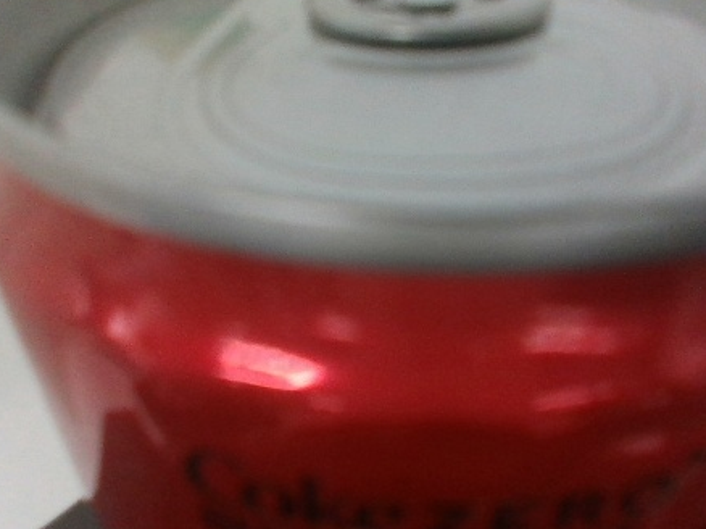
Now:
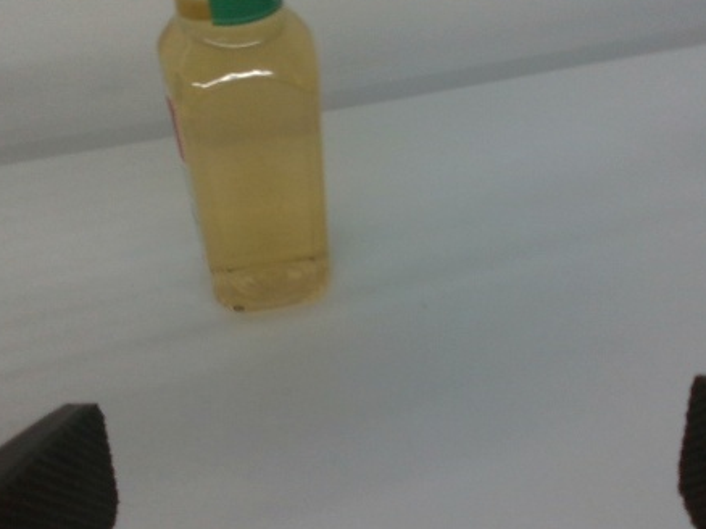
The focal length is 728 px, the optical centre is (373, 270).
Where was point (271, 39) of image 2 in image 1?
out of view
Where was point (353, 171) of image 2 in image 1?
out of view
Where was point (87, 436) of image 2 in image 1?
on the gripper
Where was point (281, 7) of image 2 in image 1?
out of view
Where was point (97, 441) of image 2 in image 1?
on the gripper
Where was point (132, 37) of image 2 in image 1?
out of view
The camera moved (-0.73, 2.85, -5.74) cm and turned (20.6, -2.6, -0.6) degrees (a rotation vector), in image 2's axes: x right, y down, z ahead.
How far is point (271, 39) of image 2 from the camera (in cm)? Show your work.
Match in image 1: out of view, so can't triangulate
Estimated depth ≈ 28.1 cm
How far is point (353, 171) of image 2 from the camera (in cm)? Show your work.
Match in image 1: out of view, so can't triangulate
Estimated depth ≈ 45.4 cm
